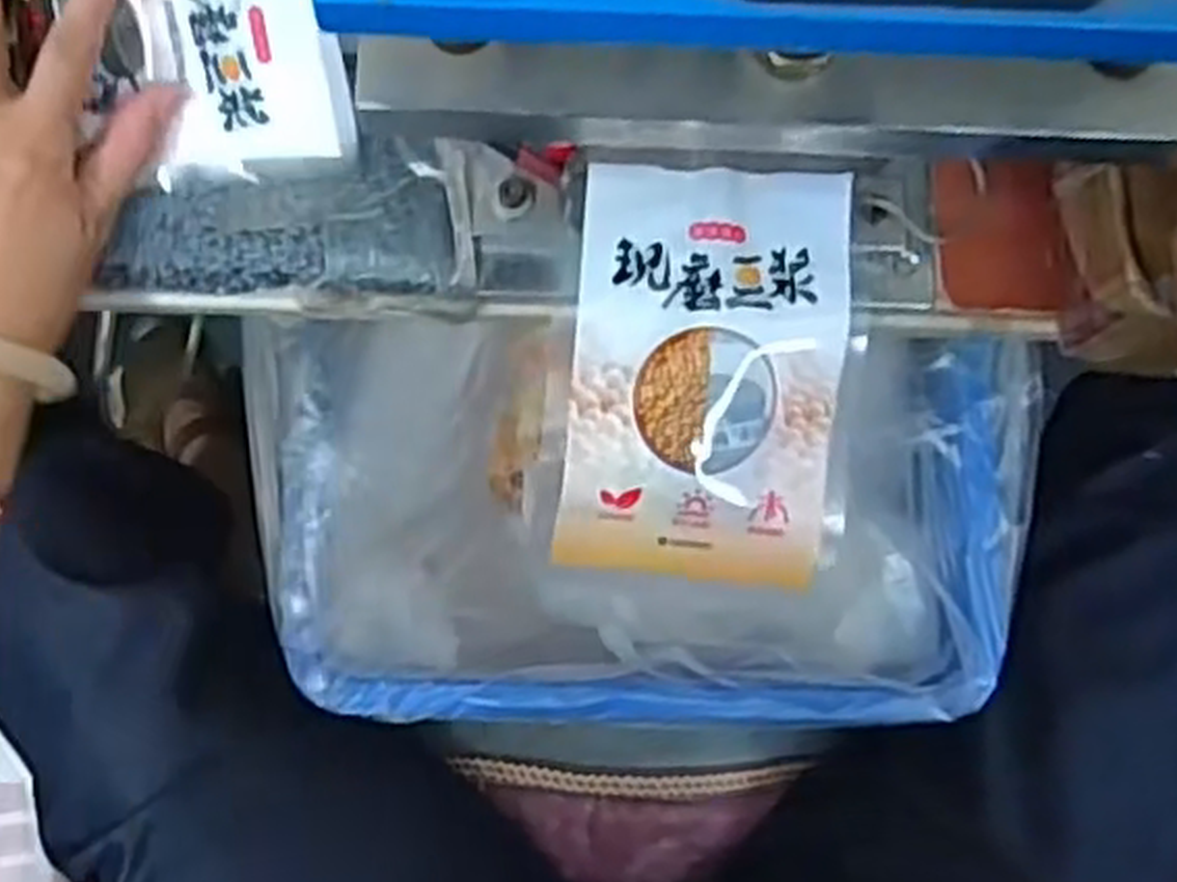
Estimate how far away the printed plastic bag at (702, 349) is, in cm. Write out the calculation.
Edge pixels: (725, 167), (689, 577)
Actual span ~ 14.6 cm
Apparent span = sqrt((725 - 689)**2 + (577 - 167)**2) = 412 px
Focal length ~ 1160 px
Distance = focal length * actual span / apparent span = 1160 * 14.6 / 412 = 41.1 cm
